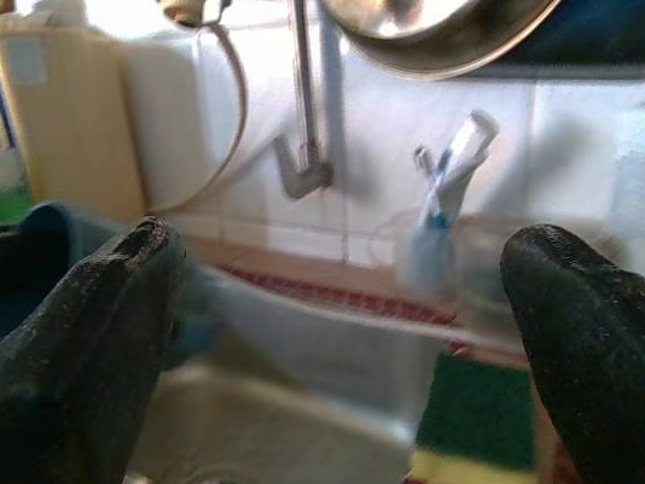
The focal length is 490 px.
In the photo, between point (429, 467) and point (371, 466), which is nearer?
point (429, 467)

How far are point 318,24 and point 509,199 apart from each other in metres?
0.264

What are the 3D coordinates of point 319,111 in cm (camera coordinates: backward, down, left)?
(-53.7, -14.5, 0.3)

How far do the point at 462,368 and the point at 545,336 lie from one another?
0.928 feet

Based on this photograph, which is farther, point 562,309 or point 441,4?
point 441,4

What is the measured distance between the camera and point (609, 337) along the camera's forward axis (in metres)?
0.070

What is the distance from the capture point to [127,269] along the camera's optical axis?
2.91 inches

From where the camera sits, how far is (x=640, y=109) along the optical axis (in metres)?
0.357

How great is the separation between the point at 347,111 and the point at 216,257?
0.835 ft

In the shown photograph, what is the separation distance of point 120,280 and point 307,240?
540 mm

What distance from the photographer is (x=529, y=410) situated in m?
0.312

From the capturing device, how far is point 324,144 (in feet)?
1.804

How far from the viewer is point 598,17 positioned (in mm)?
356

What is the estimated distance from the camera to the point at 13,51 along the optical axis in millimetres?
500

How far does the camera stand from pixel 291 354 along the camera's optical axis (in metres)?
0.563

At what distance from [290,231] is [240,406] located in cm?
22.1

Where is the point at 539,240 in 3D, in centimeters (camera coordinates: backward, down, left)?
(-9.1, 0.0, -4.0)

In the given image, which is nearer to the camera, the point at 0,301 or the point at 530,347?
the point at 530,347

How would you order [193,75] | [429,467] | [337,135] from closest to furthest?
1. [429,467]
2. [337,135]
3. [193,75]

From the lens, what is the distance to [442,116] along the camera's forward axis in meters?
0.481

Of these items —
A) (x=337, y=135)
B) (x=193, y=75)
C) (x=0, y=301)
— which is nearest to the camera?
(x=0, y=301)

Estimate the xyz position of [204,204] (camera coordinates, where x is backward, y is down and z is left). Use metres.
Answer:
(-0.670, -0.052, 0.164)

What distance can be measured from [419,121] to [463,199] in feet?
0.306
